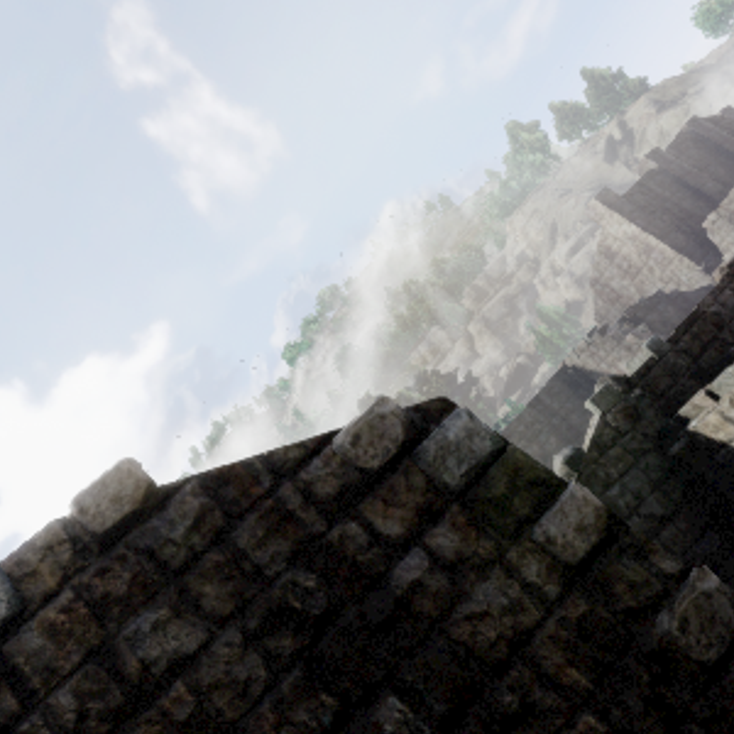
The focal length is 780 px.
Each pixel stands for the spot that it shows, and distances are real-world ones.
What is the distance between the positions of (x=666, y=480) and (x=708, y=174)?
3817 centimetres

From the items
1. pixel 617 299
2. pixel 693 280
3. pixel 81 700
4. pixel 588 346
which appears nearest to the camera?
pixel 81 700

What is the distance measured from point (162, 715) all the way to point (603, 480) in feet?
31.1

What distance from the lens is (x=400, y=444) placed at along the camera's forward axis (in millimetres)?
6330

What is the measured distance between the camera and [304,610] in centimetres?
571

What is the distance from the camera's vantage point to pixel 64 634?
538 cm

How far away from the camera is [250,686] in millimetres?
5448

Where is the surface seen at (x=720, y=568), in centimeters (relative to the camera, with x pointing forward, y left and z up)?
(1299, -493, -280)

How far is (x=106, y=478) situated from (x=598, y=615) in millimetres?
3593

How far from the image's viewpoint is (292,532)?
5938mm

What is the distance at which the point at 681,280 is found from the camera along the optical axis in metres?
44.0

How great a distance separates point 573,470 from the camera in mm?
13645

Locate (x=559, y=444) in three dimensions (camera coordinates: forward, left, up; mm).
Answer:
(36471, -7833, -3051)

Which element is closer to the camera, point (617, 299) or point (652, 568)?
point (652, 568)

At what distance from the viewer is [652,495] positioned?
43.9 ft

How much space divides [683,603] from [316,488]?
2.60 m

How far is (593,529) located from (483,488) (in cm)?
79

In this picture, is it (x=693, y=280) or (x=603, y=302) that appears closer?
(x=693, y=280)

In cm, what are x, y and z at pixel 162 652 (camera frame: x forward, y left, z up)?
(544, 143, -191)

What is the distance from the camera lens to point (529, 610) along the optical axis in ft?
19.6

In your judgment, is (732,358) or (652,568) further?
(732,358)

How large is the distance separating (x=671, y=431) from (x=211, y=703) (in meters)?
10.1

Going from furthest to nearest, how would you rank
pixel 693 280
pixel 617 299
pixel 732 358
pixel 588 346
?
1. pixel 617 299
2. pixel 693 280
3. pixel 588 346
4. pixel 732 358
